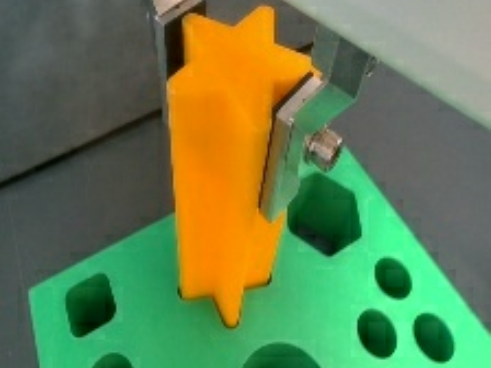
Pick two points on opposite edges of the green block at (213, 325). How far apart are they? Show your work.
Physical span ≈ 25.6 cm
Edge pixels: (33, 325), (481, 325)
Apparent span = 481 − 33 = 448 px
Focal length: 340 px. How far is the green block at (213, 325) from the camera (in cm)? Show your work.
Distance from the camera = focal length × physical span ÷ apparent span = 340 × 25.6 ÷ 448 = 19.4 cm
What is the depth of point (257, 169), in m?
0.124
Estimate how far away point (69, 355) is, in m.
0.190
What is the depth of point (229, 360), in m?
0.187
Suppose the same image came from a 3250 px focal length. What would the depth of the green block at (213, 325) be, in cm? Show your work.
Distance from the camera = focal length × physical span ÷ apparent span = 3250 × 25.6 ÷ 448 = 185.7 cm
